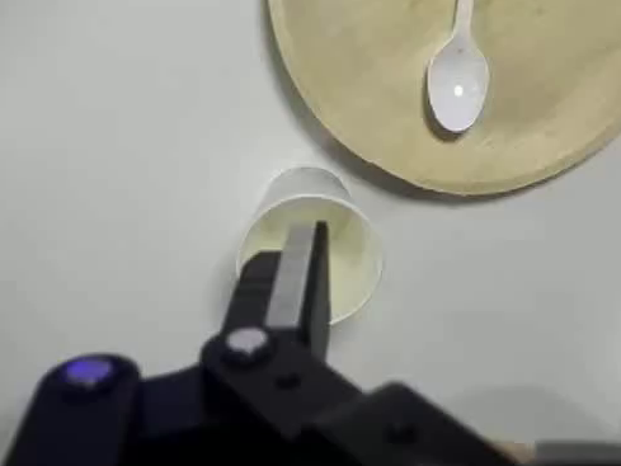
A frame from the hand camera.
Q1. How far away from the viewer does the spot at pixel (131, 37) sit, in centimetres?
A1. 52.9 cm

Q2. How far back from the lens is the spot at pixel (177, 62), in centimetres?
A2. 53.6 cm

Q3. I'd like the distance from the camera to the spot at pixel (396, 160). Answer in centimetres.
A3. 55.0 cm

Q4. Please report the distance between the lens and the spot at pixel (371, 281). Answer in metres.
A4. 0.551 m

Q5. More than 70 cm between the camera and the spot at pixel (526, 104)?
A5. No

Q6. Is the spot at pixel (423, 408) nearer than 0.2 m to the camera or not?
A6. Yes

